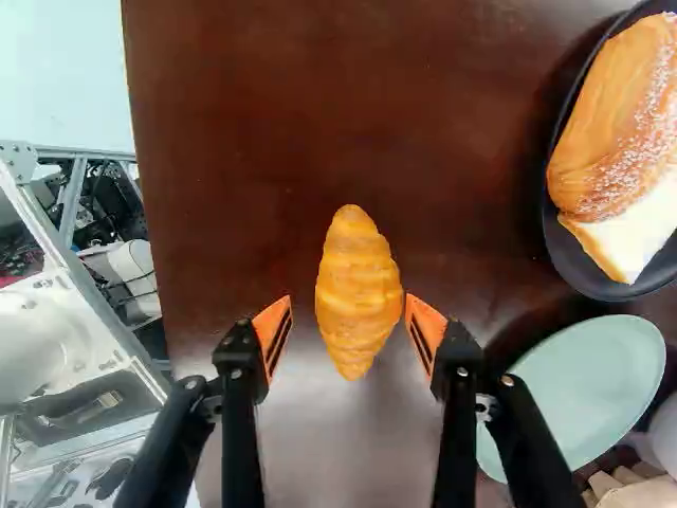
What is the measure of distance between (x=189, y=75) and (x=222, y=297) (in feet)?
0.50

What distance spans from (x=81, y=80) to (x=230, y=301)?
93.7 centimetres

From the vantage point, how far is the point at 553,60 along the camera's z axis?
0.605 ft

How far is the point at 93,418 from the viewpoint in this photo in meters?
0.49

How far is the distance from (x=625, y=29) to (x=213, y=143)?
312 millimetres

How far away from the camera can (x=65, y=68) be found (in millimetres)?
640

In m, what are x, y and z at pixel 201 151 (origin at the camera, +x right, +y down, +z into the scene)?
(-0.099, -0.075, 0.169)

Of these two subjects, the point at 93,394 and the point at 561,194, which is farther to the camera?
the point at 93,394

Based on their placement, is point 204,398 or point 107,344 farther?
point 107,344

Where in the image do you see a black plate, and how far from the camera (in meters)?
(581, 273), 0.242 meters

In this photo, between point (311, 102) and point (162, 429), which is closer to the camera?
point (162, 429)

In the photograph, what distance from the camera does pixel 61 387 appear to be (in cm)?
40.6

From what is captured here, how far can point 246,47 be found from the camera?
0.510 ft

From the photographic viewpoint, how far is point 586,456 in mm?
338

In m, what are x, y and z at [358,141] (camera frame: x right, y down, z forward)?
(0.007, -0.088, 0.183)

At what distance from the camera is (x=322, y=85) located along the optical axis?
16.8cm

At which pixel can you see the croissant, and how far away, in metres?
(360, 287), 0.173 metres

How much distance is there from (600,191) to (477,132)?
0.293 ft

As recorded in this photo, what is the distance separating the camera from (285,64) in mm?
161
